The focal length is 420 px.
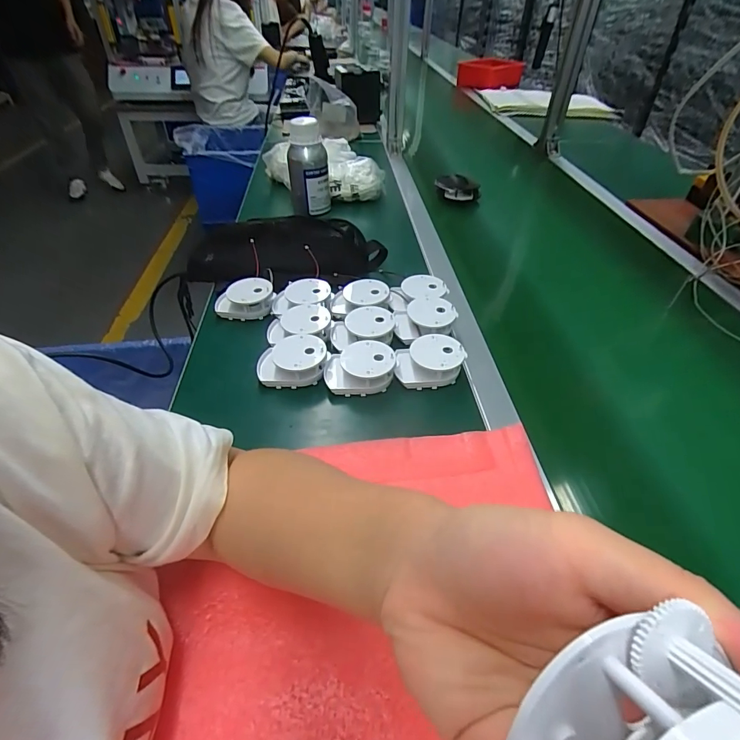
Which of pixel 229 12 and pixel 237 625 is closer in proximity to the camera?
pixel 237 625

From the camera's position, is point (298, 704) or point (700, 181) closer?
point (298, 704)

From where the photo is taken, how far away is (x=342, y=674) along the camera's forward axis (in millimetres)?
278

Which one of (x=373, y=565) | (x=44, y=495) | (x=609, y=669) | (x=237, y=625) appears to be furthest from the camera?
(x=237, y=625)

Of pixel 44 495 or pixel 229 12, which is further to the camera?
pixel 229 12

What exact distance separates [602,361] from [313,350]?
0.776 metres

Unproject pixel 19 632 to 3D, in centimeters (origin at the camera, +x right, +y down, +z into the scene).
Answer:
(-15.4, 11.5, 18.2)

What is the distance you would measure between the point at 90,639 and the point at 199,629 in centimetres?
11.1

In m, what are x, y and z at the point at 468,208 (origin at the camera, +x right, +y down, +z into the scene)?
(0.221, -0.360, 0.929)

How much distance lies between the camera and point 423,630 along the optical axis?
0.456ft

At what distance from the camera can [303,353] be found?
0.488 meters

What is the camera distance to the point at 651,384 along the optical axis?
0.918 m

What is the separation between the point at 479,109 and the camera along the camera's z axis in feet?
6.291

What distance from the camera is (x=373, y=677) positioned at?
276 millimetres

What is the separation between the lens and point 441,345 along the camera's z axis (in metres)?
0.500

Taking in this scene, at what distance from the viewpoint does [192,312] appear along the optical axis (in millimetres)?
707

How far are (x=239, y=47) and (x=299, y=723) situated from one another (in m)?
2.551

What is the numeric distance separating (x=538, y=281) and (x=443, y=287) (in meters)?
0.456

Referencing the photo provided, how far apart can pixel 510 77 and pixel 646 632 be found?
8.450ft

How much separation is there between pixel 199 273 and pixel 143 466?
506mm

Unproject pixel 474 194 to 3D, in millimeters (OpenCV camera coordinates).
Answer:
(226, -381, 902)

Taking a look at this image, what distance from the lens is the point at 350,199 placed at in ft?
2.993

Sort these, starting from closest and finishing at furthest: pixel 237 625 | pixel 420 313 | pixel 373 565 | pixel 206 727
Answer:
pixel 373 565 → pixel 206 727 → pixel 237 625 → pixel 420 313
